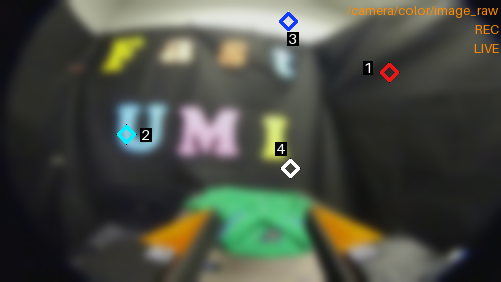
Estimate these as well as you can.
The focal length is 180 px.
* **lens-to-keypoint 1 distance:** 605 millimeters
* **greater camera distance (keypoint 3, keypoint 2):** keypoint 3
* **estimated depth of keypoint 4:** 1101 millimeters
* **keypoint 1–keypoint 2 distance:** 1482 millimeters
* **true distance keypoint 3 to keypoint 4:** 1404 millimeters
